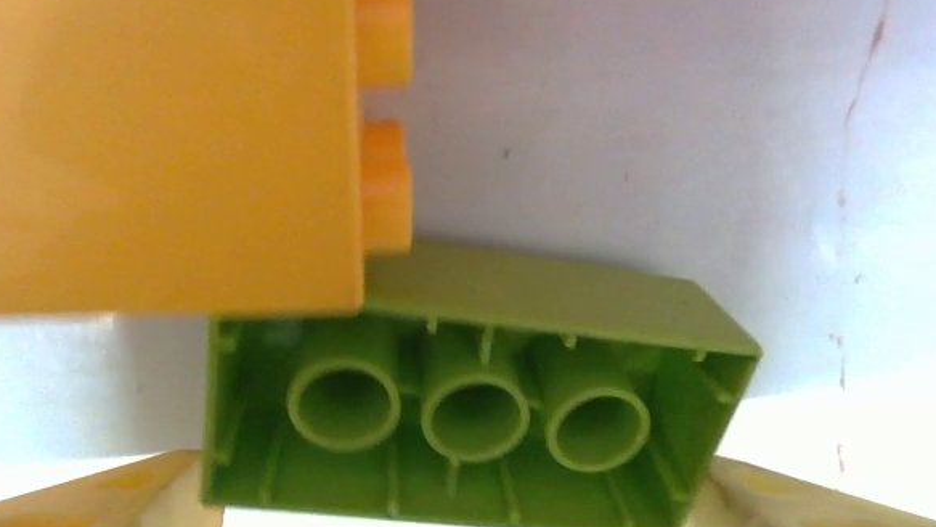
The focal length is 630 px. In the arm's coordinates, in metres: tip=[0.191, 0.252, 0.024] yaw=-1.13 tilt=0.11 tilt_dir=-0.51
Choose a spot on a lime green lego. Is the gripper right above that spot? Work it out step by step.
Lime green lego: at (503, 388)
Going straight down, the gripper lands at: (447, 484)
Error right in the image ≈ 0.007 m
Error up in the image ≈ 0.021 m
Image right, in the arm's axes = (cos(yaw), sin(yaw)) = (cos(-1.13), sin(-1.13)) = (0.427, -0.904)
Image up, in the arm's axes = (-sin(yaw), cos(yaw)) = (0.904, 0.427)
Move = error right × image right + error up × image up = 0.007 × (0.427, -0.904) + 0.021 × (0.904, 0.427) = (0.022, 0.003) m
Target = tip + move = (0.191, 0.252) + (0.022, 0.003) = (0.213, 0.255) m
Length of the move = √(0.022² + 0.003²) = 0.022 m
Lined up (within 0.02 m)? 0.022 ≥ 0.02, so no
